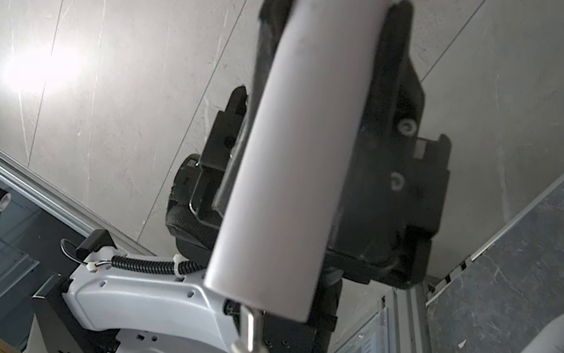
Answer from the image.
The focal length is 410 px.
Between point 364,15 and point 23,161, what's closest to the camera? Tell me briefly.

Point 364,15 is closer to the camera.

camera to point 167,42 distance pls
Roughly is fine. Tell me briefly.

Close to 0.59 metres.

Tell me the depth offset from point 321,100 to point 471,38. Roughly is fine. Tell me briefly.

About 0.43 metres further away.

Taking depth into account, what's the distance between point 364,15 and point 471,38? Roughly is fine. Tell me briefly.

Looks like 0.49 metres.

